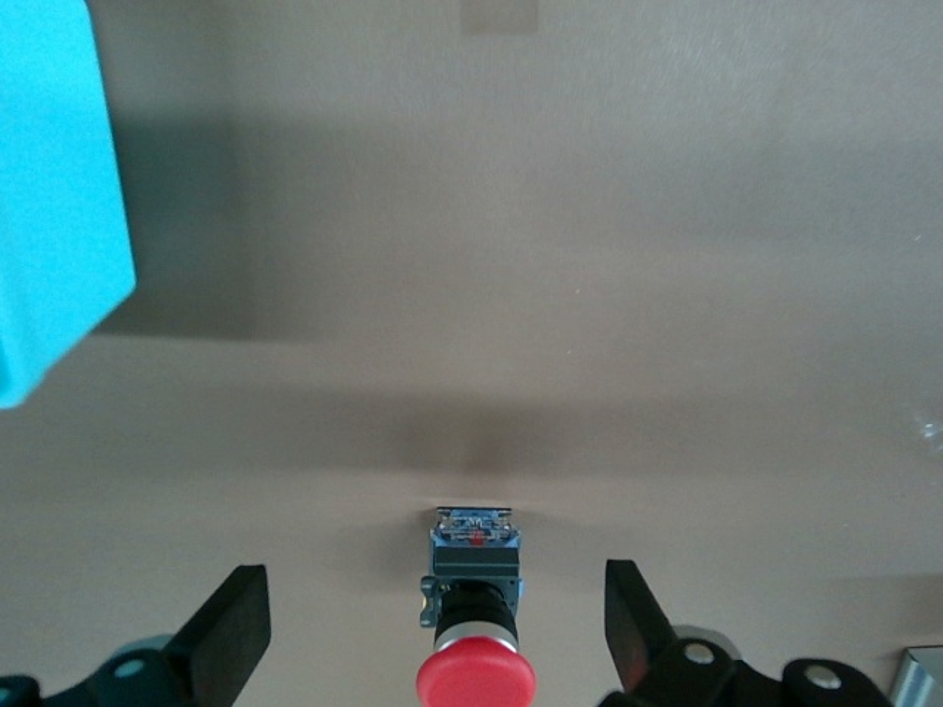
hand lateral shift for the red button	0.4 in right.
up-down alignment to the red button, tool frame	1.5 in down.
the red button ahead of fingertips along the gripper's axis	0.4 in.
